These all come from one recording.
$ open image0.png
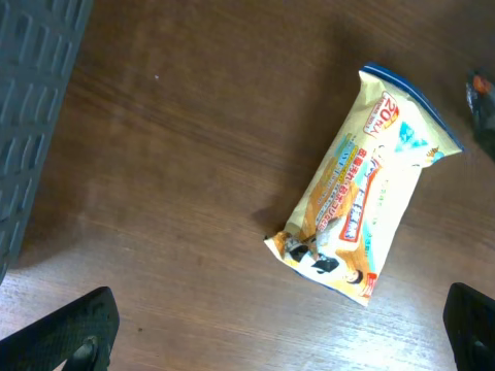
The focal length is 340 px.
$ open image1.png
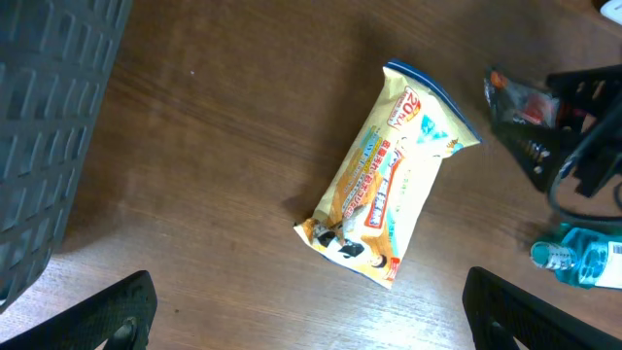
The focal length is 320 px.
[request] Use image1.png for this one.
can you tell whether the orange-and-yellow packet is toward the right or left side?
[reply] Right.
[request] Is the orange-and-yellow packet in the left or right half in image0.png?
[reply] Right.
